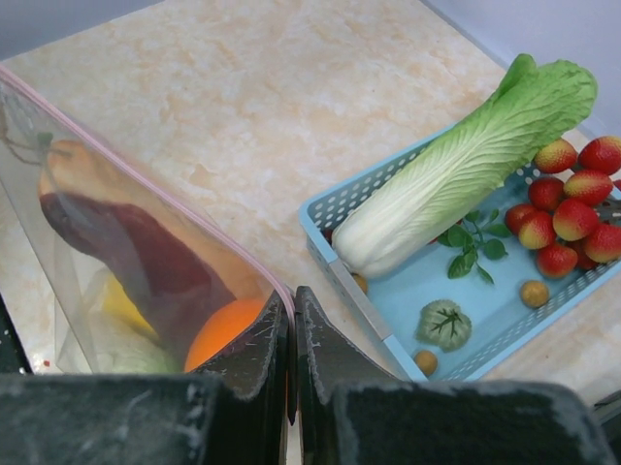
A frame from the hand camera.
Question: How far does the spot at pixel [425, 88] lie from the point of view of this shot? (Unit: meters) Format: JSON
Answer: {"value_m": 0.593}

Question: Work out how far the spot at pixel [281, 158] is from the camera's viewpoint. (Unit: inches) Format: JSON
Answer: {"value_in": 20.6}

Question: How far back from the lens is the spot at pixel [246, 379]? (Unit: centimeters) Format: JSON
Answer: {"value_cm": 7.1}

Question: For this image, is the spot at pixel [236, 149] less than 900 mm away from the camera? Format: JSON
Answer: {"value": true}

